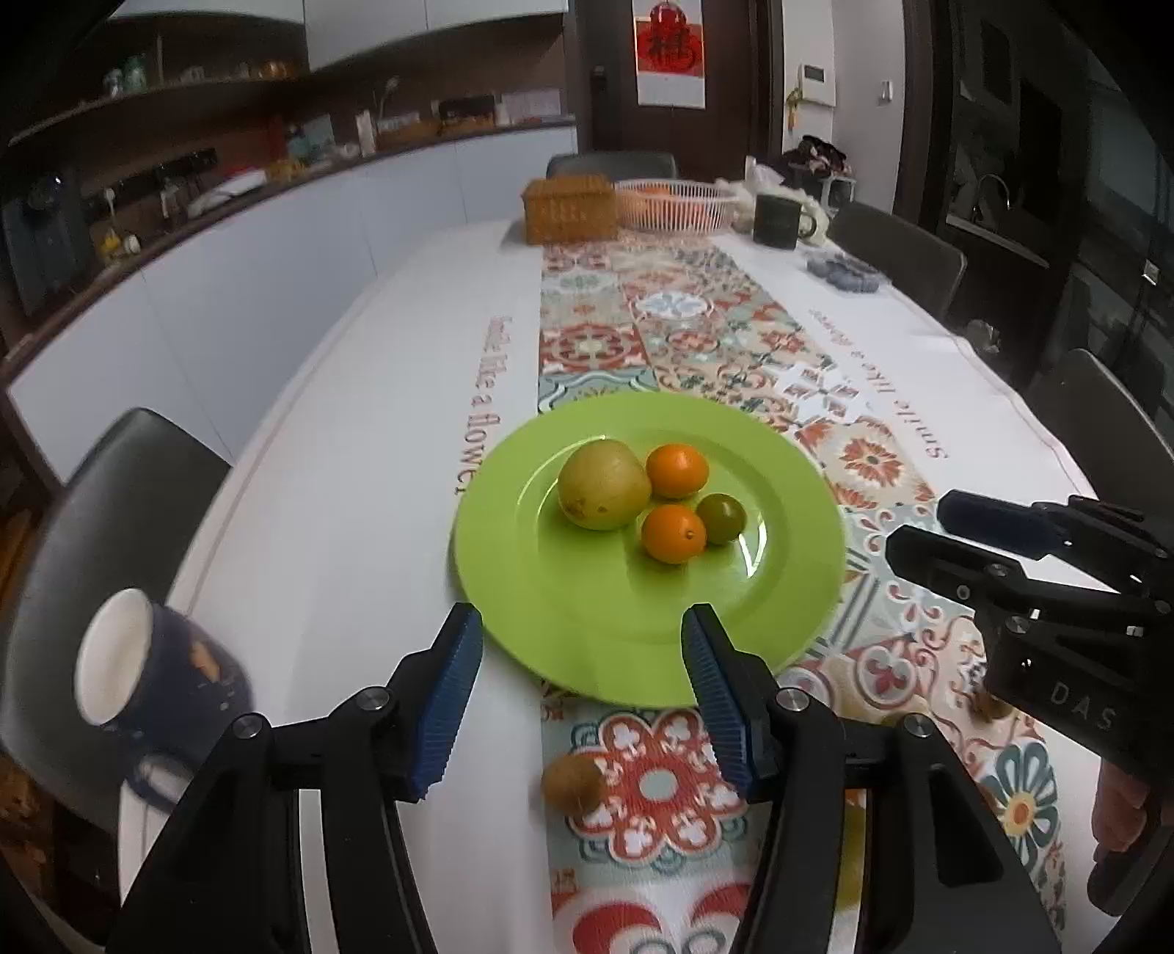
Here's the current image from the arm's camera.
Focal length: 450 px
(1) Confirm or deny: the orange at (674, 531) is wider than 0.64 in.
Solution: yes
(2) What is the distance between the camera and the green plate, in inches?
Solution: Roughly 8.9 in from the viewpoint.
(3) Seen from the camera, which is farther off, the tiled runner or the basket at (564, 207)?
Solution: The basket, I'd say.
